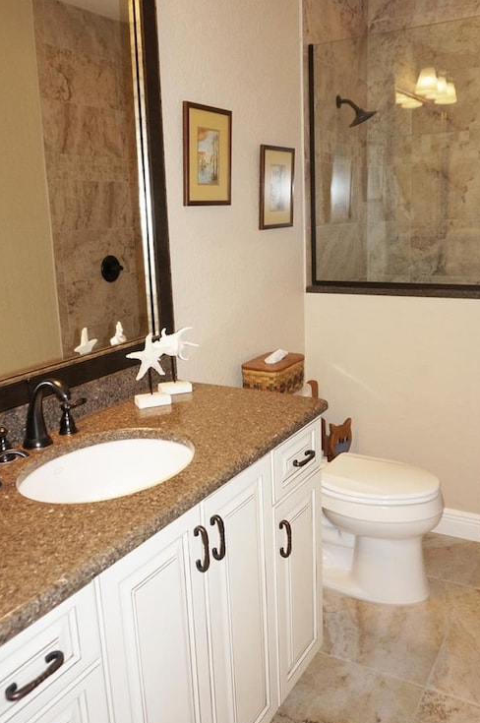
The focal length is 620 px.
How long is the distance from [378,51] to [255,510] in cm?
232

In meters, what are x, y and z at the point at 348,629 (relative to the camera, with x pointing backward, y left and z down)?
(-2.23, -0.38, 0.94)

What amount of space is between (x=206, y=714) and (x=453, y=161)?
2.34 meters

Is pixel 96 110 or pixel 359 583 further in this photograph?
pixel 359 583

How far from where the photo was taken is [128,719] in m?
1.14

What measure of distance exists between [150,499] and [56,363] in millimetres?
581

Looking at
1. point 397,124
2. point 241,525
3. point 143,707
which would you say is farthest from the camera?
point 397,124

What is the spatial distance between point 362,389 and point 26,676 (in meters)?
2.22

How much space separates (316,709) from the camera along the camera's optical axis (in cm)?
187

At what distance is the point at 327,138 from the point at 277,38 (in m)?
0.53

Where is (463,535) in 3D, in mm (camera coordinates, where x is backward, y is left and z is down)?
(-2795, -1000, 776)

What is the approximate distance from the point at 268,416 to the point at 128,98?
38.9 inches

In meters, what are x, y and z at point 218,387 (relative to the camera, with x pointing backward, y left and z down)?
(-1.94, 0.07, 0.08)

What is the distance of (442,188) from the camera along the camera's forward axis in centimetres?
278

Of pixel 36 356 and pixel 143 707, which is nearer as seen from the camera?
pixel 143 707

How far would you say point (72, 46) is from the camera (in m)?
1.61

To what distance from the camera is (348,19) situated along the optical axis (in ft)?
10.1

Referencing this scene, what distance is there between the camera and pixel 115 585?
1.09 metres

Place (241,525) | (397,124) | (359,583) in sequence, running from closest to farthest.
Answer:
(241,525) < (359,583) < (397,124)

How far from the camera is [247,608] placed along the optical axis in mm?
1511

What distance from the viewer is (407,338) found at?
109 inches

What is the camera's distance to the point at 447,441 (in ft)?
9.13

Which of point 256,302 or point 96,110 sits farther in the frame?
point 256,302
